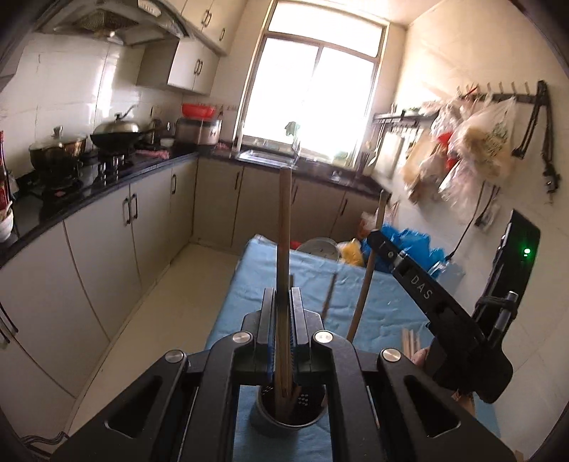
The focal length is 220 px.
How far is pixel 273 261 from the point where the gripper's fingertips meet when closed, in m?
0.464

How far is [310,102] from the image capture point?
175.5 cm

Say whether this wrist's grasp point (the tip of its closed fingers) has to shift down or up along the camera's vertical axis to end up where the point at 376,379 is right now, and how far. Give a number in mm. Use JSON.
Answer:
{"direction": "down", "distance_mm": 17}

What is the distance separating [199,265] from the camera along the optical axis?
1.551 meters

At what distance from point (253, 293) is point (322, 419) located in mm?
300

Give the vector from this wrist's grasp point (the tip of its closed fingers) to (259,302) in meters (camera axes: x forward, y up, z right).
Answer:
(0.319, -0.104, -0.050)

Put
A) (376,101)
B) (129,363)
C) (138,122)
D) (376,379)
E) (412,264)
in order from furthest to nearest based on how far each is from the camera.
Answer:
1. (376,101)
2. (138,122)
3. (129,363)
4. (412,264)
5. (376,379)

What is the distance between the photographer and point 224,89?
1655 mm

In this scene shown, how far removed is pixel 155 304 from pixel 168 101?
1.668 metres

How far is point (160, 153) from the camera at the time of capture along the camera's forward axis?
110.1 cm

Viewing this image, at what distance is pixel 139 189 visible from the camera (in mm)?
863

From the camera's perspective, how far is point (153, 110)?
1.340 meters

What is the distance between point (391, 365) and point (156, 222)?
1.305 m

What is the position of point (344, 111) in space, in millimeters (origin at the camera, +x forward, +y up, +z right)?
(1753, 1190, 578)

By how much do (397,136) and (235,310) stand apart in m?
1.663

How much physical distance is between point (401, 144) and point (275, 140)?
1.167 metres

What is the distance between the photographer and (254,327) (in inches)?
3.49

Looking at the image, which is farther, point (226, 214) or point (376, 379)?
point (226, 214)

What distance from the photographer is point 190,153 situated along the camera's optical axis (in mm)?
1311

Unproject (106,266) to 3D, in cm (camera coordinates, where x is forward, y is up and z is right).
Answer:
(71.5, -12.5, -76.7)

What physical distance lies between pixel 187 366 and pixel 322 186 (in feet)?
4.972

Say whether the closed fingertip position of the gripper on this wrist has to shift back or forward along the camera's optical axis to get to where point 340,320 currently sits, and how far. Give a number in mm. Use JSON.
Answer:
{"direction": "forward", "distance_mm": 324}

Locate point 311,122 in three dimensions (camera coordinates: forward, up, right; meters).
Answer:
(1.844, 1.078, 0.269)

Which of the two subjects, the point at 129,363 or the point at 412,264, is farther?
the point at 129,363

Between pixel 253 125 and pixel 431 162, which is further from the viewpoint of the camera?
pixel 253 125

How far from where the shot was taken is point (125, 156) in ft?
2.944

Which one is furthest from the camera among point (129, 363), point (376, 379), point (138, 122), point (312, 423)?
point (138, 122)
